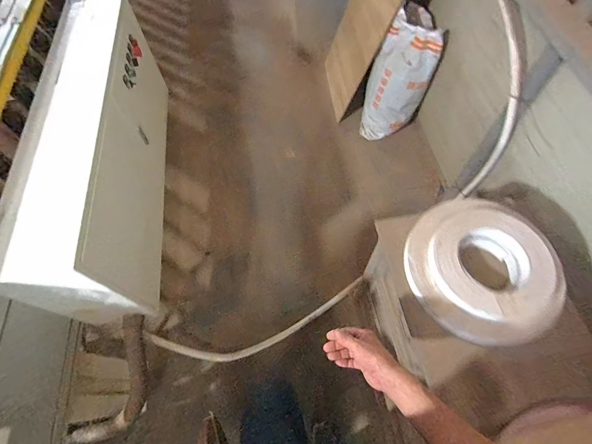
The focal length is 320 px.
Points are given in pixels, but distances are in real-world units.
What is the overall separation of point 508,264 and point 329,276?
33.30 inches

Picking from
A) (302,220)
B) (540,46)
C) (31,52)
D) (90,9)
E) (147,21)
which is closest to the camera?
(540,46)

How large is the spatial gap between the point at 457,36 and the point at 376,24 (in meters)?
0.396

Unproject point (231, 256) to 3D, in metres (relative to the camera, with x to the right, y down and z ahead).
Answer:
(-0.330, 0.175, 1.639)

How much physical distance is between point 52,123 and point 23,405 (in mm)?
725

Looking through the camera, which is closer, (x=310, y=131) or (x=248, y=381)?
(x=248, y=381)

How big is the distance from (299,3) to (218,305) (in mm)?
1926

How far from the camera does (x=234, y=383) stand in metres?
1.379

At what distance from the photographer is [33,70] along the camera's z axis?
99.4 cm

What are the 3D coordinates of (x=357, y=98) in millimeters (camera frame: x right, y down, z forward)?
(356, -709, 1840)

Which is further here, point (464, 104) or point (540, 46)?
point (464, 104)

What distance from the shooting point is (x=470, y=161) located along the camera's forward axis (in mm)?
1398

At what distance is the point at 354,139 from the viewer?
1964 mm

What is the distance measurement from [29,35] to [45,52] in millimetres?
62

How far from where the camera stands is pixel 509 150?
114.6 cm

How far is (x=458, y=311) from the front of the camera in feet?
2.387

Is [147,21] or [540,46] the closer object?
[540,46]

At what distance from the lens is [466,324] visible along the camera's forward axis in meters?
0.728

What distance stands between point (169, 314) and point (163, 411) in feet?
1.274

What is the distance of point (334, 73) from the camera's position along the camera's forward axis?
6.867ft

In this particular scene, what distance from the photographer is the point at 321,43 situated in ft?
7.064

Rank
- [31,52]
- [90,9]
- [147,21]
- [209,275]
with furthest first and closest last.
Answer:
[147,21] → [209,275] → [90,9] → [31,52]

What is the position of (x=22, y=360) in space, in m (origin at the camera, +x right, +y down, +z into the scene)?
(-0.665, 0.338, 0.778)
